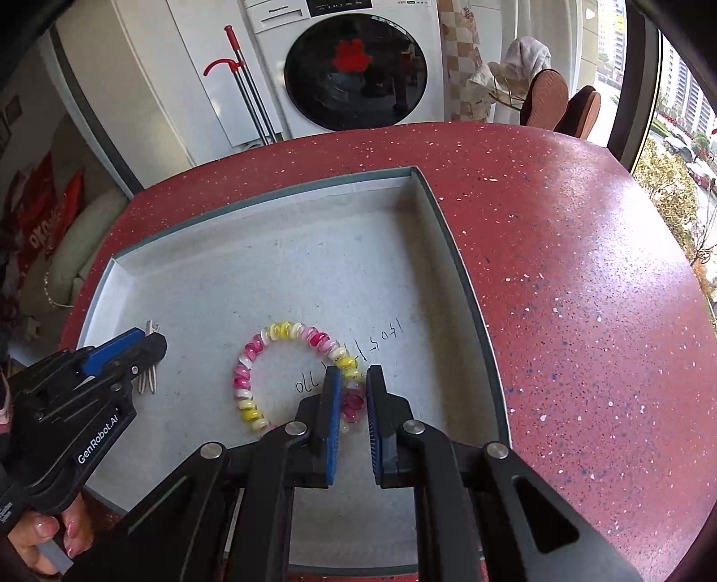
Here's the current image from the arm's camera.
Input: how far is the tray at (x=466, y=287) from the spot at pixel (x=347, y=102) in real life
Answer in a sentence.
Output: The spot at pixel (x=347, y=102) and the tray at (x=466, y=287) sit about 100.1cm from each other.
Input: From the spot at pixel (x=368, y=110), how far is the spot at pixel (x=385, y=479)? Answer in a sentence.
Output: As the crow flies, the spot at pixel (x=368, y=110) to the spot at pixel (x=385, y=479) is 108.0cm.
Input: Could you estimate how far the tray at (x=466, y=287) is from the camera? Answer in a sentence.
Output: The tray at (x=466, y=287) has a depth from the camera of 11.3cm.
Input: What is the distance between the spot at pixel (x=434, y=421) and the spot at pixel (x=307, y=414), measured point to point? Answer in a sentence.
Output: The spot at pixel (x=307, y=414) lies at a distance from the spot at pixel (x=434, y=421) of about 6.3cm.
